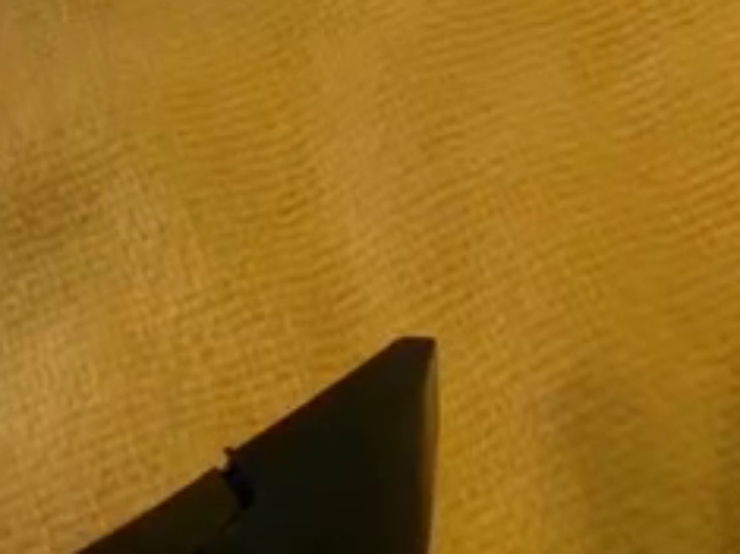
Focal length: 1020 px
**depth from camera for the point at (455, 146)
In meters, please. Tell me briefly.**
Roughly 0.124 m.

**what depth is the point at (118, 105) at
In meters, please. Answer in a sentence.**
I'd say 0.138 m.

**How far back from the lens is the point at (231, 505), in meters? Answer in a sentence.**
The depth is 0.072 m.

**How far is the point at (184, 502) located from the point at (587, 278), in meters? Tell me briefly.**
Straight line: 0.059 m.

